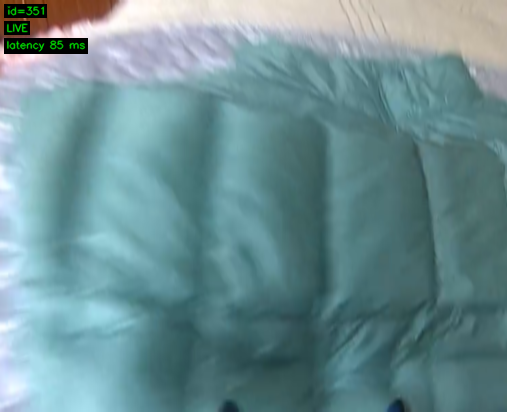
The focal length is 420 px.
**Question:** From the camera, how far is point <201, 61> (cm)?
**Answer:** 34.7 cm

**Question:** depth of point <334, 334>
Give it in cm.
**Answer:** 16.9 cm

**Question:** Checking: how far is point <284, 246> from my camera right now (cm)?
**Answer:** 17.7 cm

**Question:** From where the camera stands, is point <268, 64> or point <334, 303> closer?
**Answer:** Point <334, 303>

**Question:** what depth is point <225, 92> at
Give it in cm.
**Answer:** 25.8 cm

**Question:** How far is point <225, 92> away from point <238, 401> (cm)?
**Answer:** 18.3 cm

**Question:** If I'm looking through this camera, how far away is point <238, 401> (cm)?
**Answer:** 14.7 cm

